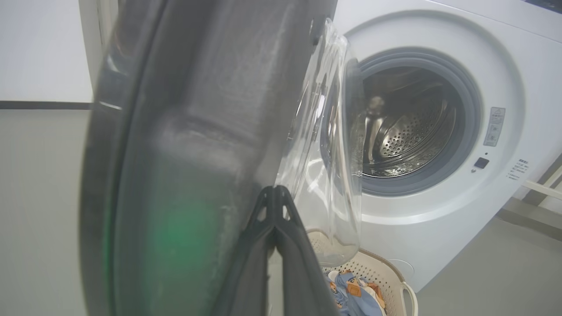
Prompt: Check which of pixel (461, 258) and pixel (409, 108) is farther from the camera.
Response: pixel (461, 258)

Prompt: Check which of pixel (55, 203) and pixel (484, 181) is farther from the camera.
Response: pixel (55, 203)

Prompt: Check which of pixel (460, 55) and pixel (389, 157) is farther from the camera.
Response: pixel (389, 157)

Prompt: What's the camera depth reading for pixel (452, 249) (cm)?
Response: 56.1

